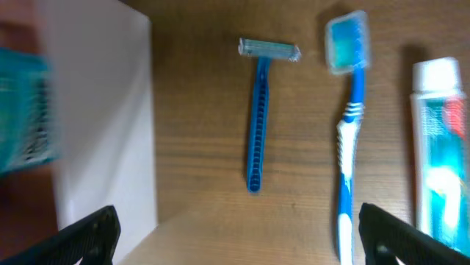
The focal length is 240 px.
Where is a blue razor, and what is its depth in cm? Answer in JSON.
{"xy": [265, 50], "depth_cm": 16.6}
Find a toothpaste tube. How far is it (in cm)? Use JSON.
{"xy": [438, 98], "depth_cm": 14.1}
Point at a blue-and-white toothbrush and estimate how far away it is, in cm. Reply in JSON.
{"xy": [346, 39], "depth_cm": 15.6}
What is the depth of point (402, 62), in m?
0.161
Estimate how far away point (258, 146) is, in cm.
18.9
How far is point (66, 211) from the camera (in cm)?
13.3
